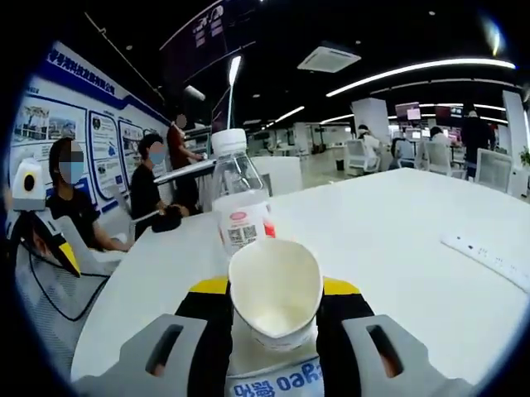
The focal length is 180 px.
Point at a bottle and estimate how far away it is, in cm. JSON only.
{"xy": [240, 192], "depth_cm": 14.6}
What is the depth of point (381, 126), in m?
4.33
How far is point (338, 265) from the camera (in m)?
0.21
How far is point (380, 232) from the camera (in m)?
0.26
